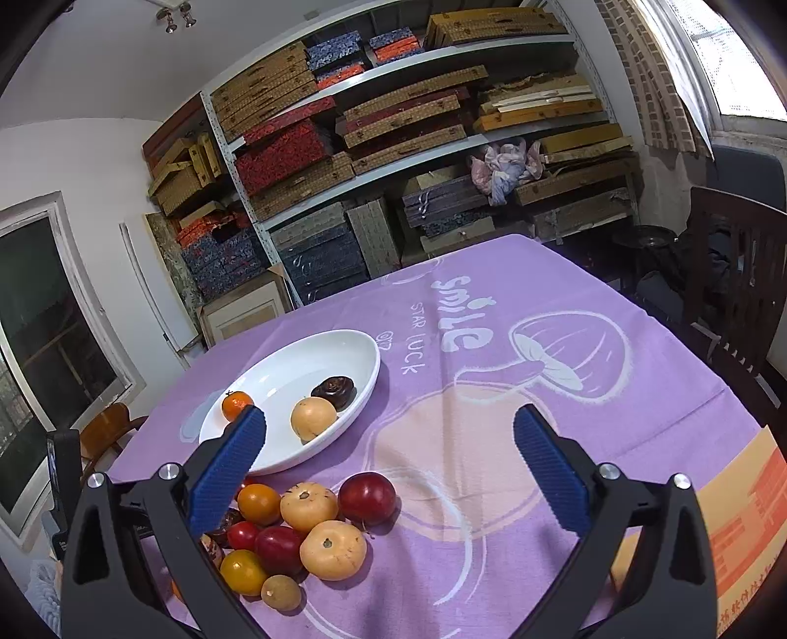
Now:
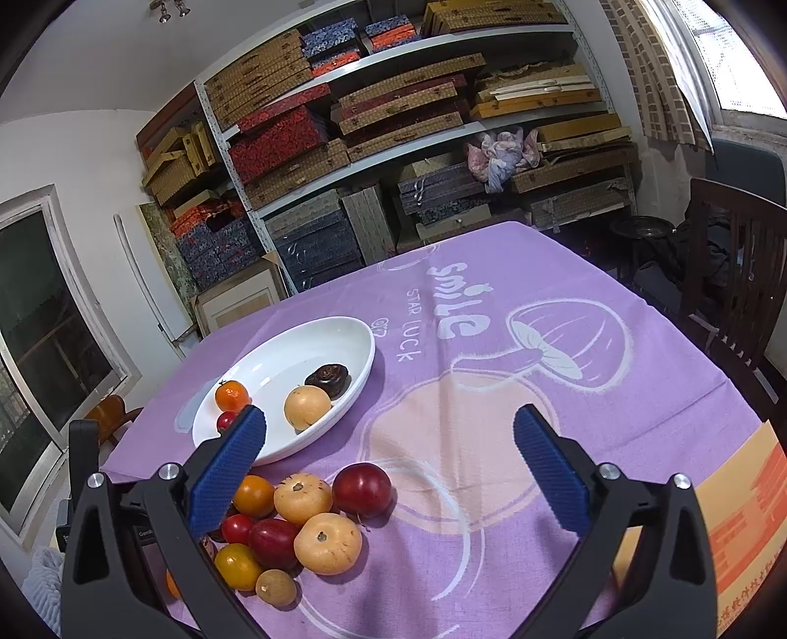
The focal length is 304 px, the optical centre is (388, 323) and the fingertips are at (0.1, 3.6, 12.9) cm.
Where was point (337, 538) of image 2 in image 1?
[342, 544]
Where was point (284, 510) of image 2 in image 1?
[290, 518]
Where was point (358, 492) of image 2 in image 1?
[363, 500]
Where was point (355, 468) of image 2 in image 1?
[360, 477]
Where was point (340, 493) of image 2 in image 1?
[345, 501]
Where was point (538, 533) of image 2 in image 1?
[538, 540]
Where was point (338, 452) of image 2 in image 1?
[344, 462]
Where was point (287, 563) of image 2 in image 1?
[292, 568]
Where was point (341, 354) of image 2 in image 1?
[346, 367]
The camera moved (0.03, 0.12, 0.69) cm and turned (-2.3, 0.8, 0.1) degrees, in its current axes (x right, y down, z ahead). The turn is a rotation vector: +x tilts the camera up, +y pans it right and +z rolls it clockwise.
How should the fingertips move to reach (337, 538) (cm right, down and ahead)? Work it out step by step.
In image 1: (342, 544)
Lens distortion: too large to triangulate
Depth ≈ 14.7 cm
Right of the camera ≈ -3.0 cm
Down from the camera ≈ 12.9 cm
Offset = (right, down, depth) − fingertips = (-3.0, 12.9, 14.7) − (0.1, 3.6, 12.9) = (-3.1, 9.3, 1.8) cm
Between the fingers? no
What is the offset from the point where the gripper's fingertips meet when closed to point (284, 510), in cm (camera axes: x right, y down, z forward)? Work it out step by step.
In image 1: (290, 518)
Lens distortion: too large to triangulate
Depth ≈ 17.5 cm
Right of the camera ≈ -7.3 cm
Down from the camera ≈ 13.2 cm
Offset = (right, down, depth) − fingertips = (-7.3, 13.2, 17.5) − (0.1, 3.6, 12.9) = (-7.4, 9.6, 4.6) cm
Between the fingers? no
